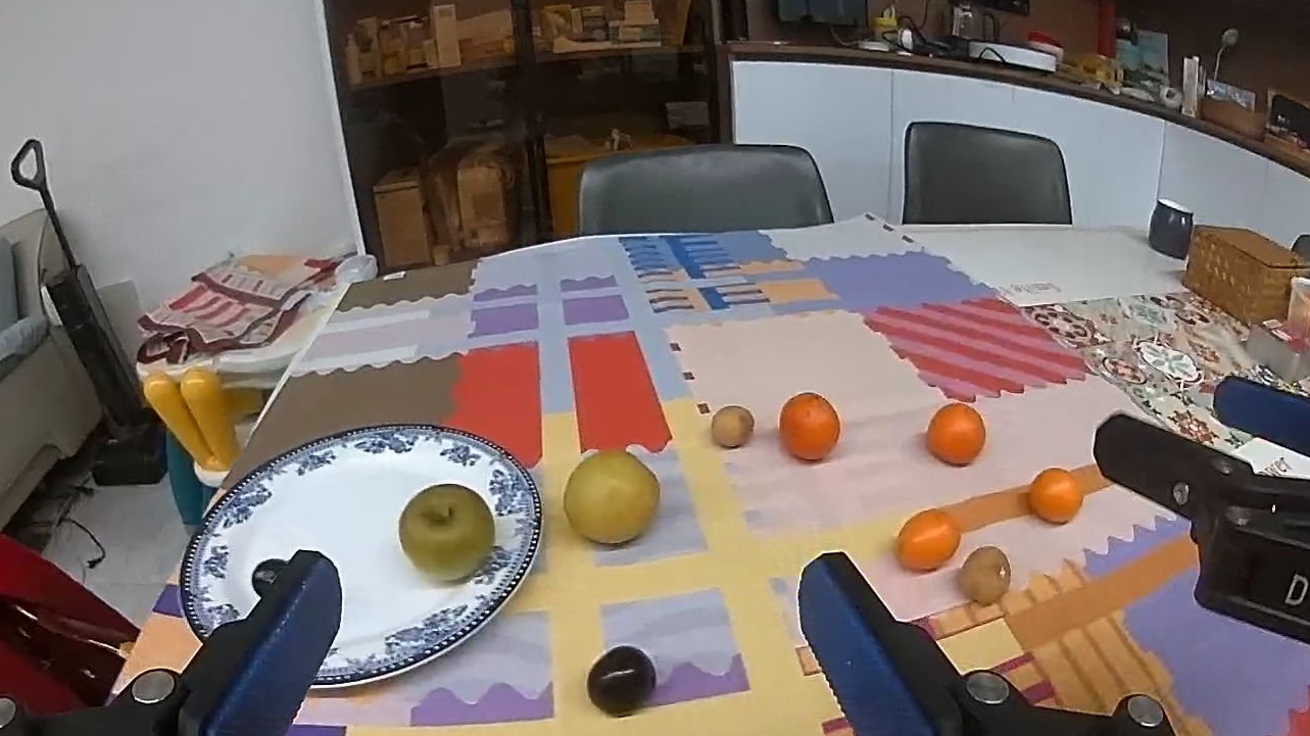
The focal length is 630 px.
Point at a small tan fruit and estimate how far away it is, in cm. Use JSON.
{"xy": [732, 424], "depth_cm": 38.2}
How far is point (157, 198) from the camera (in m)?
1.502
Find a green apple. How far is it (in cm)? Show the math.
Pixel: (449, 530)
Edge pixels: (408, 502), (484, 559)
Apparent size = √((484 - 408)² + (559 - 502)²) = 95 px
Real size ≈ 4.6 cm
Depth = focal length × real size / apparent size = 630 × 4.6 / 95 = 30.5 cm
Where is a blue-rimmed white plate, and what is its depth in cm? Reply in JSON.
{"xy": [335, 497], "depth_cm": 37.5}
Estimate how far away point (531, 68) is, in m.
1.197
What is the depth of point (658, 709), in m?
0.238
